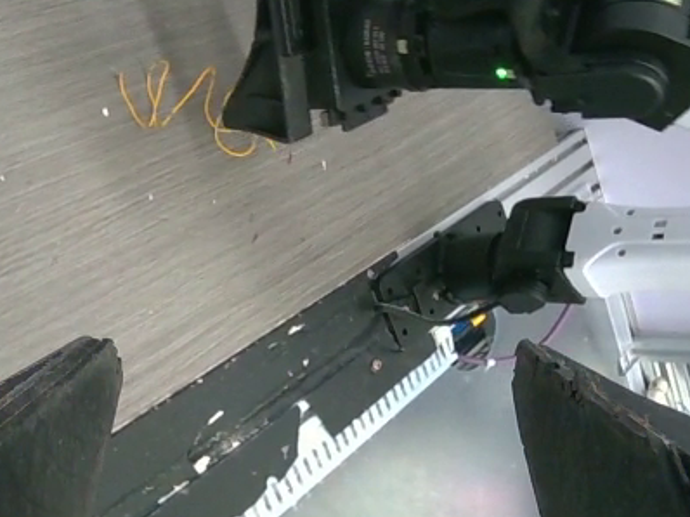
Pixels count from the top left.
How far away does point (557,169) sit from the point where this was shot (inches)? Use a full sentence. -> Along the camera's viewing axis, point (557,169) is 31.6 inches out.
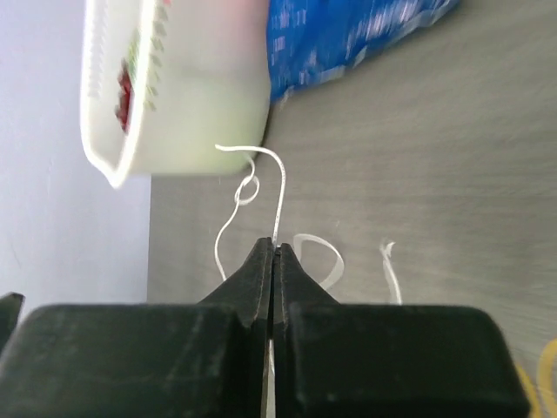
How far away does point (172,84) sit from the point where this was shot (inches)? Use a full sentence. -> Along the camera's viewing axis, point (172,84) is 10.9 inches out.
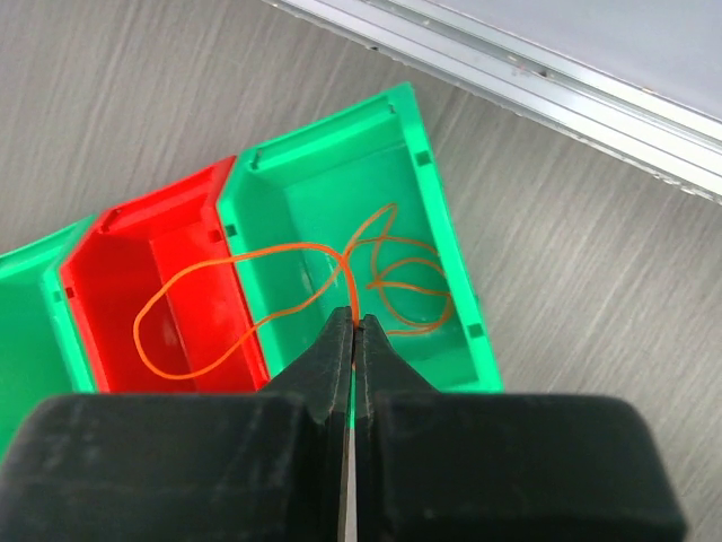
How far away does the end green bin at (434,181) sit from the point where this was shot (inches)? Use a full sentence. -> Along the camera's viewing axis, the end green bin at (434,181) is 8.5 inches out.
